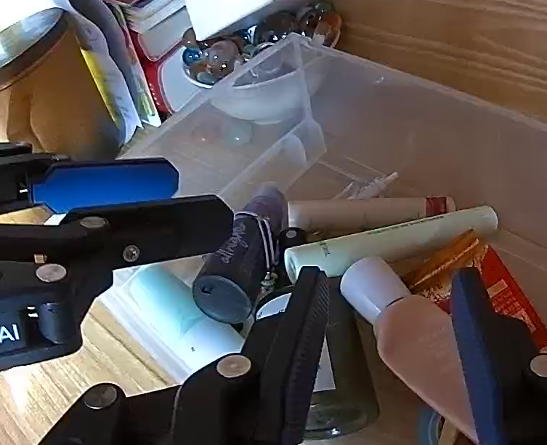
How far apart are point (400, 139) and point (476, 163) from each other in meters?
0.045

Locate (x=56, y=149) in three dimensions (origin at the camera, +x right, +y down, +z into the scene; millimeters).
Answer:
(-141, -41, 261)

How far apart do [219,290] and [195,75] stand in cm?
16.2

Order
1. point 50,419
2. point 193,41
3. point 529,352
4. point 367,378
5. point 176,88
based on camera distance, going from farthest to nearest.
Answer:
point 176,88
point 193,41
point 50,419
point 367,378
point 529,352

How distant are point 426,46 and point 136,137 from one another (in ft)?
0.744

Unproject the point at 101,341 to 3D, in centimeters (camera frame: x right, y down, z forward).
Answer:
(-9.8, 6.6, 23.2)

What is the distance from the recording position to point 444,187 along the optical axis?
0.743ft

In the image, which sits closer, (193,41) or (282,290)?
(282,290)

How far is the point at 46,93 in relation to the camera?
24.9 cm

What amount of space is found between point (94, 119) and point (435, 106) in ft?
0.755

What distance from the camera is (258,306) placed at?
17.8cm

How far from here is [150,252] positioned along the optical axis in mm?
125

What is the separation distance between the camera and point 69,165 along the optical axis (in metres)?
0.155

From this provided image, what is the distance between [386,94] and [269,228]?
3.38 inches

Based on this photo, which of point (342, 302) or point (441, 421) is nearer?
point (441, 421)

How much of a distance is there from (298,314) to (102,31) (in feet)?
0.846

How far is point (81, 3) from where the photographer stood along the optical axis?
0.797ft

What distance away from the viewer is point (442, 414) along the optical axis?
12.0 cm

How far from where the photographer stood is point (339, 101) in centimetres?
23.9

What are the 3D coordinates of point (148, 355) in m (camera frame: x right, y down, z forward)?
(-0.067, 0.068, 0.221)

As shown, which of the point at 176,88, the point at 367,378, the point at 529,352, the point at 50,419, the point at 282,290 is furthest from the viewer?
the point at 176,88

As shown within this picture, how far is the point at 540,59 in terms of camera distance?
222mm

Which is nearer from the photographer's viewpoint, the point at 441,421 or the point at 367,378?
the point at 441,421
